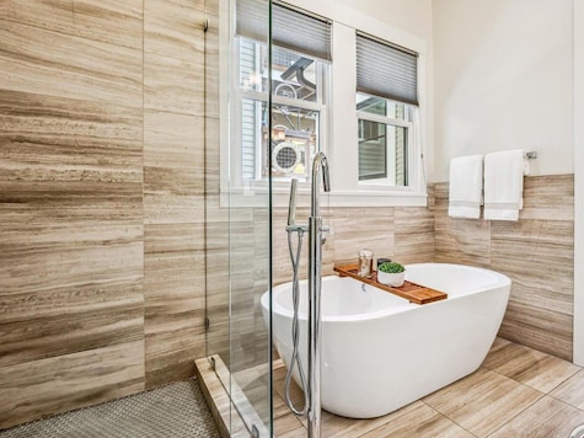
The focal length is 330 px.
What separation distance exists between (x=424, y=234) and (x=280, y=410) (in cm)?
183

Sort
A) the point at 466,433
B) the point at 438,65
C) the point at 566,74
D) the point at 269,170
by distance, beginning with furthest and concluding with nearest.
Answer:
the point at 438,65
the point at 566,74
the point at 466,433
the point at 269,170

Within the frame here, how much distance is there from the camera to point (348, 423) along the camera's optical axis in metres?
1.40

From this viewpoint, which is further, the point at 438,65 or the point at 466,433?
the point at 438,65

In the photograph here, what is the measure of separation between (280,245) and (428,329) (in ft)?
2.59

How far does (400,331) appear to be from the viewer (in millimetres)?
1371

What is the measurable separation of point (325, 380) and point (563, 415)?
1098 millimetres

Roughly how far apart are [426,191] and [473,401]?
5.50ft

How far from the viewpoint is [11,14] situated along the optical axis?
1.57 m

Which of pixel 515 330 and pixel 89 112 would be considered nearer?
pixel 89 112

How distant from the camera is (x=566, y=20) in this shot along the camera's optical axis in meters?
1.85

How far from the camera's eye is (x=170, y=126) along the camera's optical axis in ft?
6.08

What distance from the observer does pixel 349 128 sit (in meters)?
2.35

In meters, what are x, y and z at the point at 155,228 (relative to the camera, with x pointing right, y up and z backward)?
(-0.71, -0.05, -1.82)

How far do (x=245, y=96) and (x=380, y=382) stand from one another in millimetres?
1333

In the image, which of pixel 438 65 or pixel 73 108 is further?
pixel 438 65

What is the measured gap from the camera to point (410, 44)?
2.62 m

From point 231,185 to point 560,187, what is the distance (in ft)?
6.42

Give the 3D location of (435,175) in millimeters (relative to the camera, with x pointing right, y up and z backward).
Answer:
(1257, 378, -2722)

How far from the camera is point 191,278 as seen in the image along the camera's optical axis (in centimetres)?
190

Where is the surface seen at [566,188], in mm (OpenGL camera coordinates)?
(1677, 184, -1830)

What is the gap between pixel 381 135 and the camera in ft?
8.91

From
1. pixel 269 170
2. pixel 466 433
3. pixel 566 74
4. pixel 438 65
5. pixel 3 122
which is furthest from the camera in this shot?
pixel 438 65
